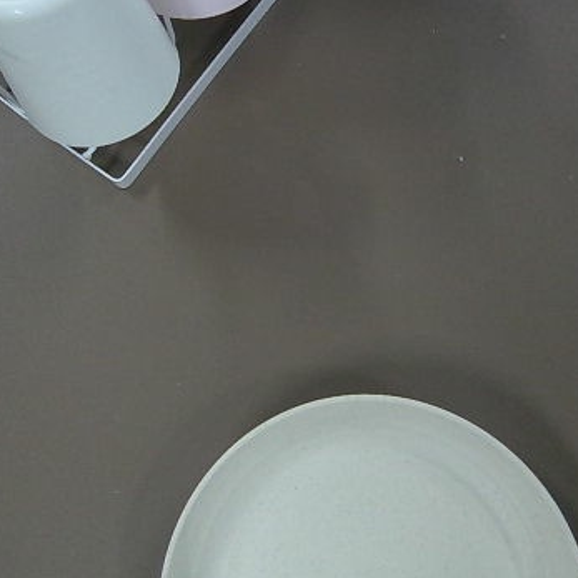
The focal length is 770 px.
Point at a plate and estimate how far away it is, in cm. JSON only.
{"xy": [368, 502], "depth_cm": 38.7}
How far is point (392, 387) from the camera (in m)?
0.403
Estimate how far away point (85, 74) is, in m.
0.311
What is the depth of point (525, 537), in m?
0.375
